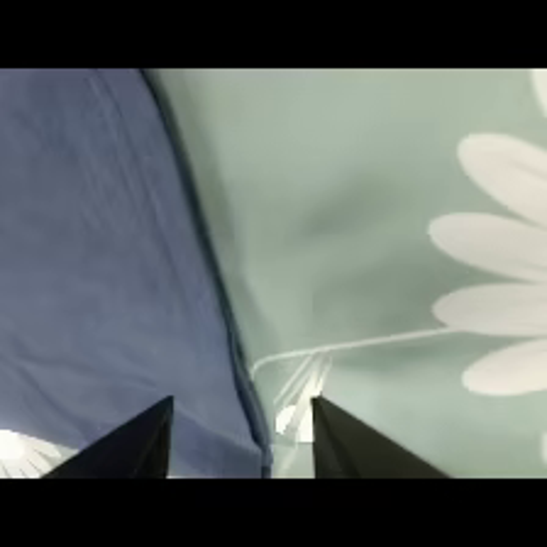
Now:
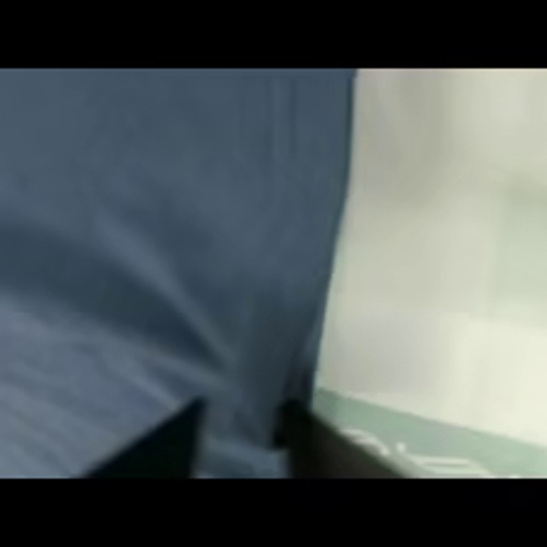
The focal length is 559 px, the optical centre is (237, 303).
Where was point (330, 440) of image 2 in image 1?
on the gripper
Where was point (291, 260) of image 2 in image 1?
out of view
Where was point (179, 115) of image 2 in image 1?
out of view
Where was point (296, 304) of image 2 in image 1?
out of view
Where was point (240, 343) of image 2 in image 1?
out of view
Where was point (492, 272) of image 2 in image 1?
out of view
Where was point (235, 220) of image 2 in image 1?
out of view
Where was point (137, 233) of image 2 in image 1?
out of view
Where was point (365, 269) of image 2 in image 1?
out of view
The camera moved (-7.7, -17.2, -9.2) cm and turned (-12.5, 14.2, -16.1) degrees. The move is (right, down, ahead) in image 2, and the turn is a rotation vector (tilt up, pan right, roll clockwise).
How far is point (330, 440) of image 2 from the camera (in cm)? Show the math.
Match in image 1: it moves with the camera, so can't triangulate
Estimated depth: about 15.4 cm
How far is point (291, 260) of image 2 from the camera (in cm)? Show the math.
Match in image 1: out of view, so can't triangulate
Estimated depth: about 19.7 cm
